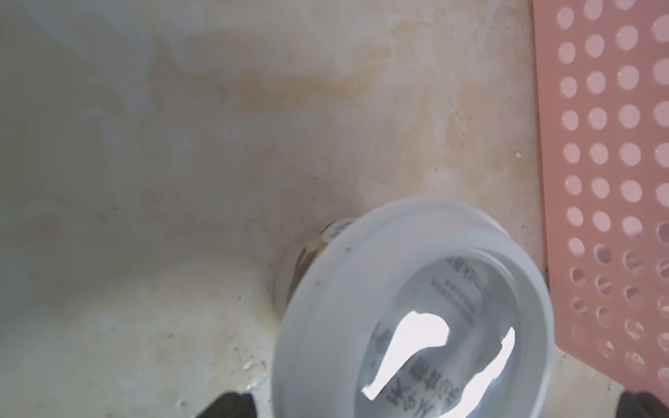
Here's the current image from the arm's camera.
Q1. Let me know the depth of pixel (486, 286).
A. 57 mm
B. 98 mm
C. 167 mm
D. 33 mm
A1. B

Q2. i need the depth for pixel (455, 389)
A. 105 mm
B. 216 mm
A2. A

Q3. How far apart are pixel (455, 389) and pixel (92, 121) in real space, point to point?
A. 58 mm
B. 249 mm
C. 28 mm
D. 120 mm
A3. D

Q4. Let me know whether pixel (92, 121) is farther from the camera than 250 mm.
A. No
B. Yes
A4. A

